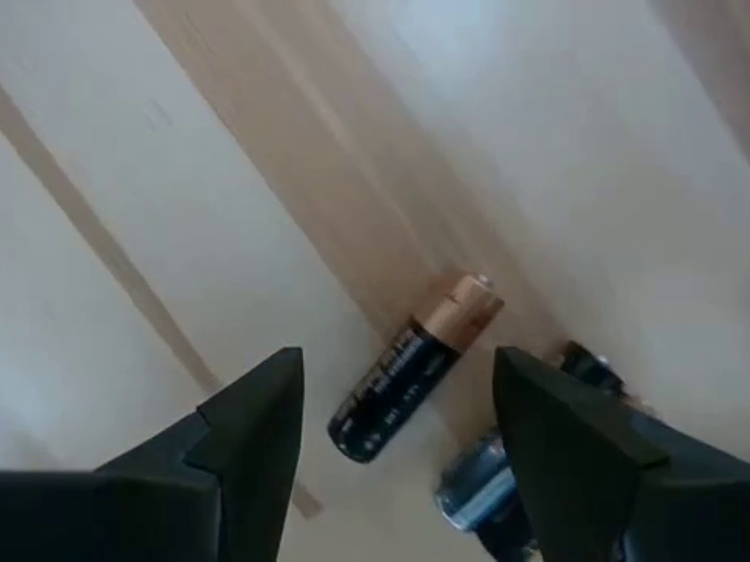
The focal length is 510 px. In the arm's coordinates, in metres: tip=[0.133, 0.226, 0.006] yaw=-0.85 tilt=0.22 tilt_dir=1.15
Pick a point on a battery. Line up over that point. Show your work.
Battery: at (444, 327)
Spot straight below the gripper: (398, 367)
Gap right in the picture ~ 0.009 m
Gap up in the picture ~ 0.009 m
Picture right, in the arm's axes = (cos(yaw), sin(yaw)) = (cos(-0.85), sin(-0.85)) = (0.660, -0.751)
Picture up, in the arm's axes = (-sin(yaw), cos(yaw)) = (0.751, 0.660)
Move = gap right * picture right + gap up * picture up = 0.009 * (0.660, -0.751) + 0.009 * (0.751, 0.660) = (0.013, -0.001) m
Target = tip + move = (0.133, 0.226) + (0.013, -0.001) = (0.146, 0.225) m
Distance to move = sqrt(0.013**2 + (-0.001)**2) = 0.013 m
Already lined up (within 0.02 m)? 0.013 < 0.02, so yes
